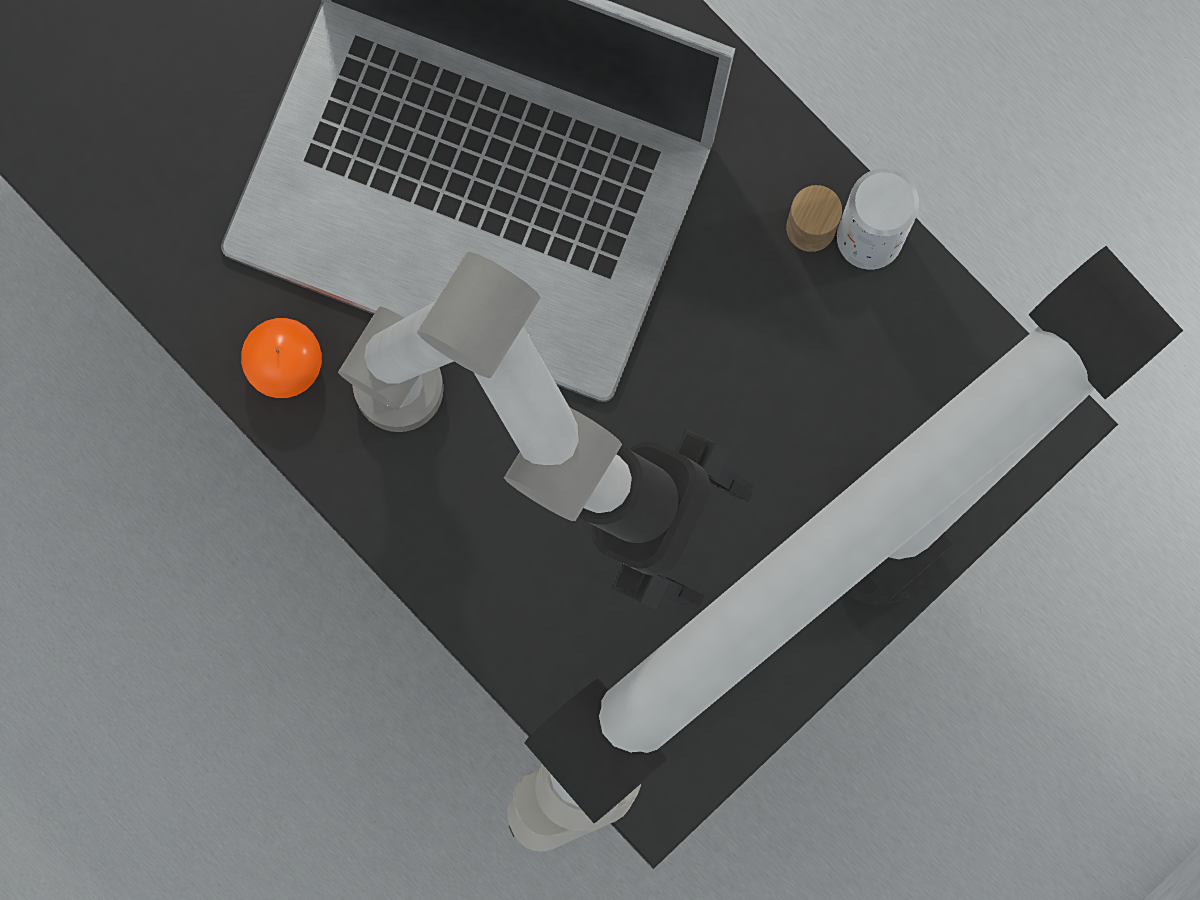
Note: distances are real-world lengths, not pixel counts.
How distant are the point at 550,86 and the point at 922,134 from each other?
741 mm

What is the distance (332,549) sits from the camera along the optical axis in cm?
316.4

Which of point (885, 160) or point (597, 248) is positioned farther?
point (885, 160)

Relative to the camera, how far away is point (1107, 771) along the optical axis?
3.136 m

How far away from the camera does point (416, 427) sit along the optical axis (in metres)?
2.549

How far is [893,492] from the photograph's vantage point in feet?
6.635

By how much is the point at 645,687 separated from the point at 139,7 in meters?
0.829

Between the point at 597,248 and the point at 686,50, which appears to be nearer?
the point at 686,50

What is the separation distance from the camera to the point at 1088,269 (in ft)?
6.450

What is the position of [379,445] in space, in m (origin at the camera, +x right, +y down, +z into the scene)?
(-0.175, -0.004, 2.554)

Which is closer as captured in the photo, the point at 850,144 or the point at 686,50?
the point at 686,50

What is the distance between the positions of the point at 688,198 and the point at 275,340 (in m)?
0.349

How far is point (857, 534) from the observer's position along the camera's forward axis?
2033 mm

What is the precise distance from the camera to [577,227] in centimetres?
256.7

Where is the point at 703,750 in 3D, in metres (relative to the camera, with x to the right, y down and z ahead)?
(0.081, 0.235, 2.521)

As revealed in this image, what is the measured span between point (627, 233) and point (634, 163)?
0.189 feet

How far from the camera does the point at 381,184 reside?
101.24 inches
